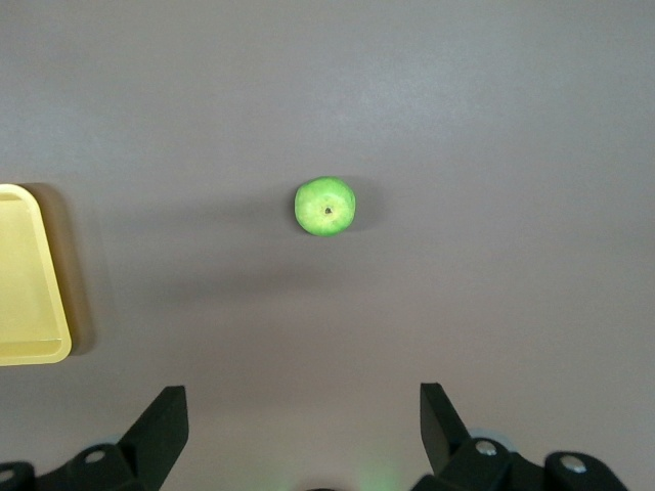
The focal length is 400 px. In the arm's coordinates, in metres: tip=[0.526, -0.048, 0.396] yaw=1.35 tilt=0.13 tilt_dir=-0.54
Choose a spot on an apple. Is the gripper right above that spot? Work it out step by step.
Apple: pixel (325, 206)
Where the gripper would land: (329, 231)
Offset right in the picture ≈ -0.003 m
Offset up in the picture ≈ 0.032 m
Picture right, in the arm's axes = (cos(yaw), sin(yaw)) = (cos(1.35), sin(1.35)) = (0.219, 0.976)
Picture up, in the arm's axes = (-sin(yaw), cos(yaw)) = (-0.976, 0.219)
Move = offset right × picture right + offset up × picture up = -0.003 × (0.219, 0.976) + 0.032 × (-0.976, 0.219) = (-0.032, 0.004) m
Target = tip + move = (0.526, -0.048) + (-0.032, 0.004) = (0.494, -0.044) m
Length of the move = √((-0.032)² + 0.004²) = 0.032 m
Lined up (within 0.02 m)? 0.032 ≥ 0.02, so no
